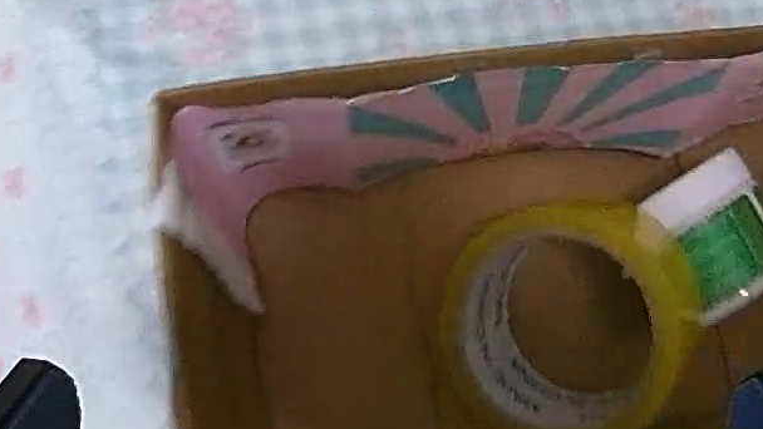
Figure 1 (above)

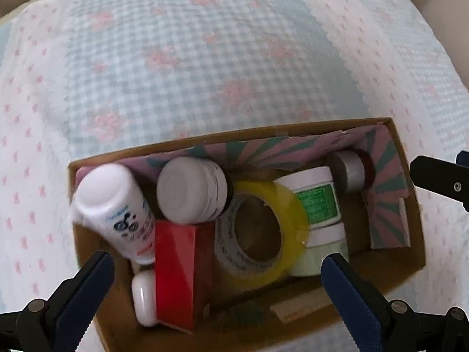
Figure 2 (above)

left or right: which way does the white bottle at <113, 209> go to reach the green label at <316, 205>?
Right
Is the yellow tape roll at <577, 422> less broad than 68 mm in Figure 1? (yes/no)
No
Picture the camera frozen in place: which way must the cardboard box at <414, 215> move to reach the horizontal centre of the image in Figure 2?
Left
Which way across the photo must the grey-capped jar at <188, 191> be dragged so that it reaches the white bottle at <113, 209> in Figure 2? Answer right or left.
Left
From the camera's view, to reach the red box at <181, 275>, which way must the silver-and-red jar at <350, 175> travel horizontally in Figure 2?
Left
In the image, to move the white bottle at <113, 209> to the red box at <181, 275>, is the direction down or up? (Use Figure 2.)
Down
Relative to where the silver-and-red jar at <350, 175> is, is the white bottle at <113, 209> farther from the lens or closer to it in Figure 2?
Closer
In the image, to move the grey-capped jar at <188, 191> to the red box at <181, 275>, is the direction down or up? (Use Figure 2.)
Down
